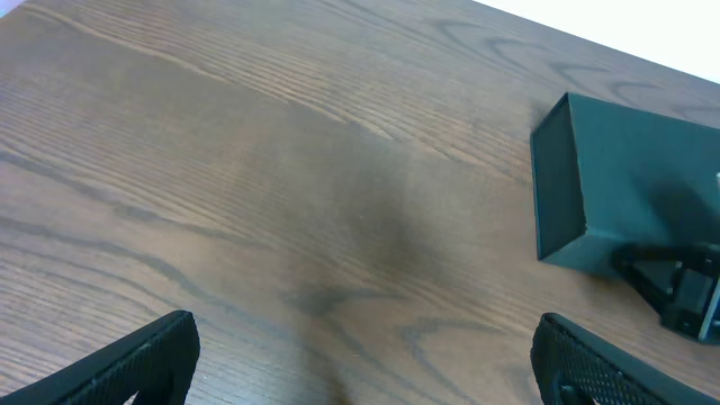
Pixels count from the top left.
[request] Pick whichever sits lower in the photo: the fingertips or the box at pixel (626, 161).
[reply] The fingertips
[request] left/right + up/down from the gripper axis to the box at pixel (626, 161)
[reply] Right by 26.8 cm, down by 5.3 cm
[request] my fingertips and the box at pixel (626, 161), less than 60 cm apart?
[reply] Yes
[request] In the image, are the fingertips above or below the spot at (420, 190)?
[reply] Below
